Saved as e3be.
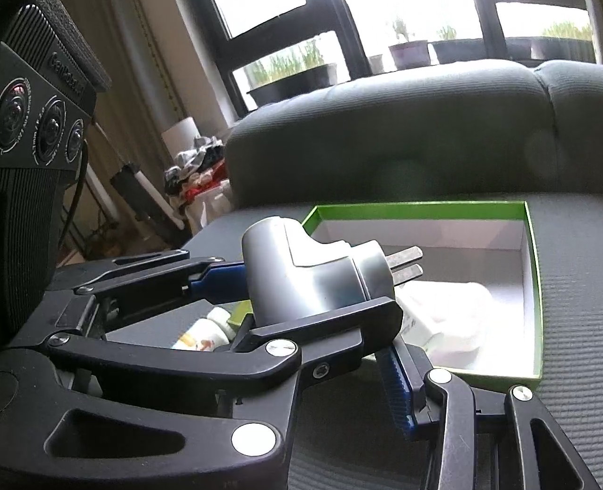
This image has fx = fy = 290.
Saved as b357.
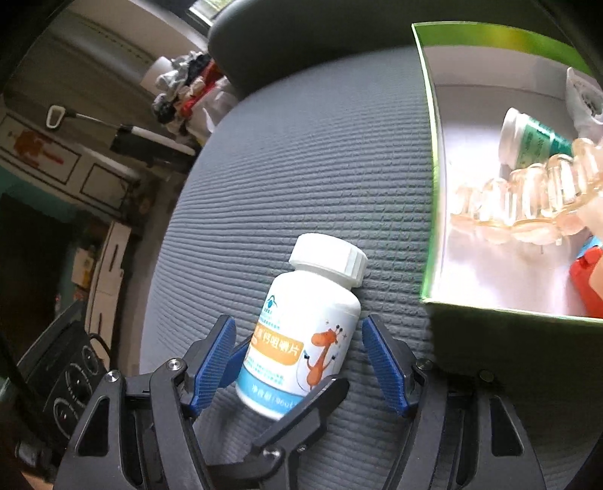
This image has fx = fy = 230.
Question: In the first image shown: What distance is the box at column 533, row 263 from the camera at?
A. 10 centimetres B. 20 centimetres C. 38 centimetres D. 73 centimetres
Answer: B.

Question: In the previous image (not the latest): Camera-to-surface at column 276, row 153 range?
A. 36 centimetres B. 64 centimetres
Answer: B.

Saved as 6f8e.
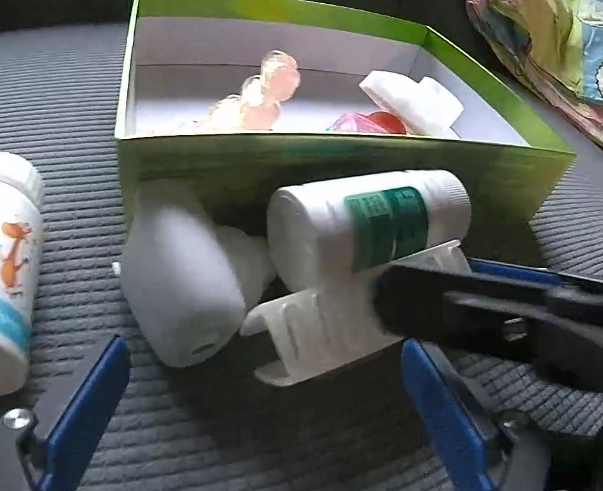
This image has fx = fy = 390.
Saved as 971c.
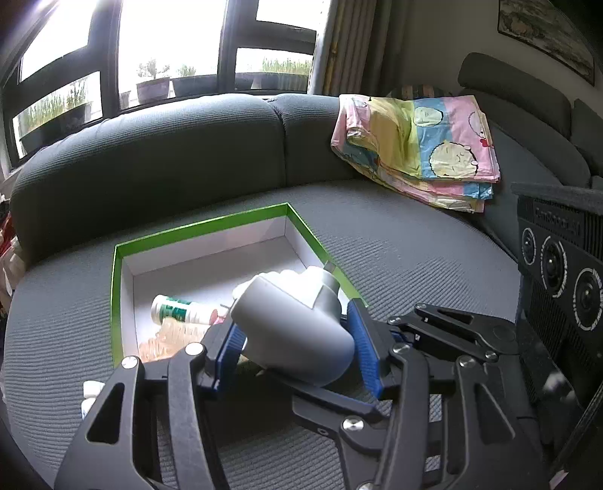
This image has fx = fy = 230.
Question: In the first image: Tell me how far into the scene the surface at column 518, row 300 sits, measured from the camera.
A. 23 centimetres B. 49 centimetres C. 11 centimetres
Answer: A.

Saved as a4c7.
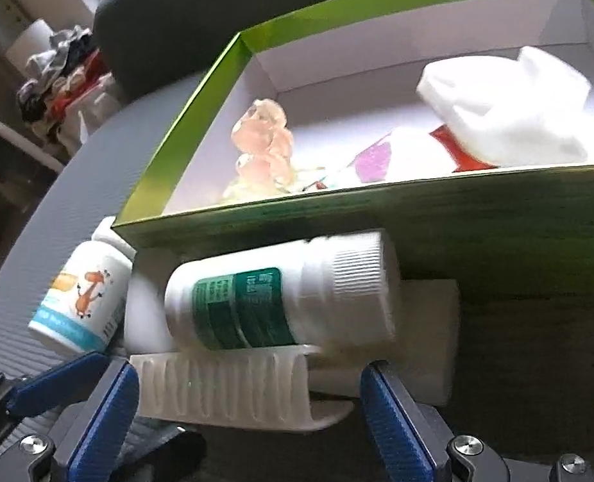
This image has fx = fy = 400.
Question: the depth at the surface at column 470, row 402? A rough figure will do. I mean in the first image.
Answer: 6 centimetres

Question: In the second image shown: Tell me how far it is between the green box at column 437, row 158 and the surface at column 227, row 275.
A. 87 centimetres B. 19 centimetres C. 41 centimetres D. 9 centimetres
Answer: B.

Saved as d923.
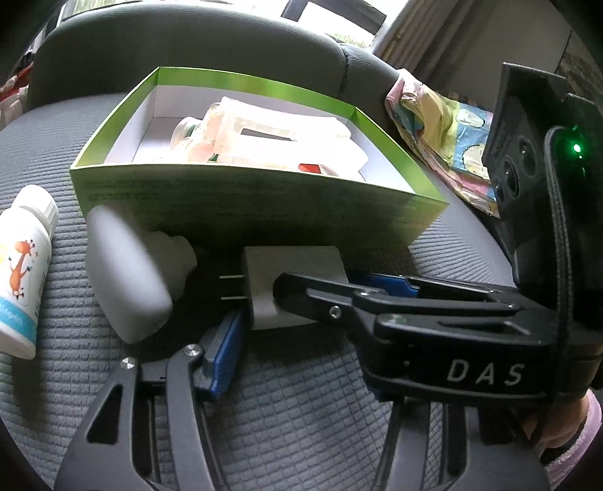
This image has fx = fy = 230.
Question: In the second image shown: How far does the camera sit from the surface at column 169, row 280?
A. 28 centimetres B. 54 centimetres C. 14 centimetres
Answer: A.

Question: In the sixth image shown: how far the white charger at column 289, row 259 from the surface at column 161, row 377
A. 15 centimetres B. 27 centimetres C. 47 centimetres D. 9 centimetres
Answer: D.

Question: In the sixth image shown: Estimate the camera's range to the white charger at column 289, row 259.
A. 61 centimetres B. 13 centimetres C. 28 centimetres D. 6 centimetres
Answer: B.

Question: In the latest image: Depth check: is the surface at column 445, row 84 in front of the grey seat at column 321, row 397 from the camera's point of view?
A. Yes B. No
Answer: B.

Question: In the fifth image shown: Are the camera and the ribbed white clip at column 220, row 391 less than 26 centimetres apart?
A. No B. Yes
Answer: B.

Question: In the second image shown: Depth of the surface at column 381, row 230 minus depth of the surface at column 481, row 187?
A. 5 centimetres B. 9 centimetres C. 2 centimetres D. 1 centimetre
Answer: A.

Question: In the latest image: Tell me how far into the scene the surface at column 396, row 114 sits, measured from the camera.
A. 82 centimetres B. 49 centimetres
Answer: B.

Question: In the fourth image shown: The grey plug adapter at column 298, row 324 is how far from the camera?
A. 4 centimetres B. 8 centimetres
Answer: B.

